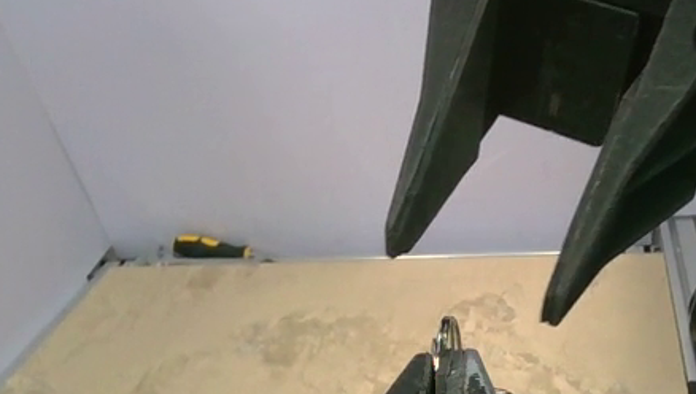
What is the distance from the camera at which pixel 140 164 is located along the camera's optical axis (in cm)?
94.6

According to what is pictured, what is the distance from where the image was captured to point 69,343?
83.5 cm

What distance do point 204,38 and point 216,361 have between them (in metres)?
0.358

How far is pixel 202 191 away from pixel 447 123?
0.791 metres

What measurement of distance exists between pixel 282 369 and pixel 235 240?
297mm

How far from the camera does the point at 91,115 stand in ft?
3.039

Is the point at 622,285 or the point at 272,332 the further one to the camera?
the point at 272,332

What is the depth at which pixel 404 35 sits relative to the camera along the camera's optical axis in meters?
0.752

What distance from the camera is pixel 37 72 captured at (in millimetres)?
913

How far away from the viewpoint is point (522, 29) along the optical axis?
202 mm

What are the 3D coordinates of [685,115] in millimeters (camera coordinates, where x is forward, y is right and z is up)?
(162, 85, 21)

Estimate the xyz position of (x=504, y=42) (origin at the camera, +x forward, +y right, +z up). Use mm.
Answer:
(200, 46, 46)

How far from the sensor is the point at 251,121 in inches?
34.03

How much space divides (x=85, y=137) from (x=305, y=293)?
1.175 ft

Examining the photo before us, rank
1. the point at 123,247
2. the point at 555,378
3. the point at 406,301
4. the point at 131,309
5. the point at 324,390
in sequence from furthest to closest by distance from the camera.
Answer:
the point at 123,247 → the point at 131,309 → the point at 406,301 → the point at 324,390 → the point at 555,378

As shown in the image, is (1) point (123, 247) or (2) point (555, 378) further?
(1) point (123, 247)

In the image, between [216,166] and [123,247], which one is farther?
[123,247]

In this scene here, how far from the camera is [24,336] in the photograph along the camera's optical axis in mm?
869

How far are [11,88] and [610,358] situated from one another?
0.743m

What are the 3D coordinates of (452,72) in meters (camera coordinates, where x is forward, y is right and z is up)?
(0.176, 0.027, 0.032)

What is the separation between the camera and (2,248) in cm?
85.6

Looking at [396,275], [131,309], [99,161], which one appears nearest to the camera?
[396,275]

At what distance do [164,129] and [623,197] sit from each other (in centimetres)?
80.3
